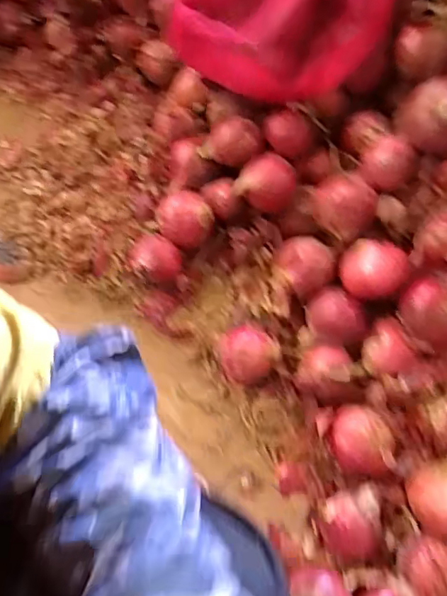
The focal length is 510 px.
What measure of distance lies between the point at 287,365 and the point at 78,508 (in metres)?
0.496

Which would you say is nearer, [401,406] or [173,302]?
[401,406]

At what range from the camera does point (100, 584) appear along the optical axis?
19.8cm

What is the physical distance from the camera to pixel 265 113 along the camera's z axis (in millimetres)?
742

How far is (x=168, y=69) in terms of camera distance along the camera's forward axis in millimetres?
839

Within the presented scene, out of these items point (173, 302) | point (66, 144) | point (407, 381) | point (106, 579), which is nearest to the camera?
point (106, 579)

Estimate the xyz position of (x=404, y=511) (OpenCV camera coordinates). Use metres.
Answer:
(0.224, 0.265, 0.664)

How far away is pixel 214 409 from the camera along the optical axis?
71.2cm

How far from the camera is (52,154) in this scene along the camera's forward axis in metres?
0.858

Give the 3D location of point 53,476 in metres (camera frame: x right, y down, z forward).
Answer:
(-0.074, 0.078, 0.223)

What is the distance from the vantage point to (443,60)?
66.3cm

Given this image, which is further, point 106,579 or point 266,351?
point 266,351

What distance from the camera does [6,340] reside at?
9.13 inches

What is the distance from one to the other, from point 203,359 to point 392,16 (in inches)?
21.06

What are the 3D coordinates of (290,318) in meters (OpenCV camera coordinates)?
(0.095, 0.029, 0.732)

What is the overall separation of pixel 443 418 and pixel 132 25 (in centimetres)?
76.9

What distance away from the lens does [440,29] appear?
2.139ft

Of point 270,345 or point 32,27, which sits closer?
point 270,345

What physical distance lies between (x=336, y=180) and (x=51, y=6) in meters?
0.601

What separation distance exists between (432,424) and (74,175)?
25.44 inches

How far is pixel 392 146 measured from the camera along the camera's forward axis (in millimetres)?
677

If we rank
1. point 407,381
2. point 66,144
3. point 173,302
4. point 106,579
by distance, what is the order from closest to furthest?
1. point 106,579
2. point 407,381
3. point 173,302
4. point 66,144

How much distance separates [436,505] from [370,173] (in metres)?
0.428
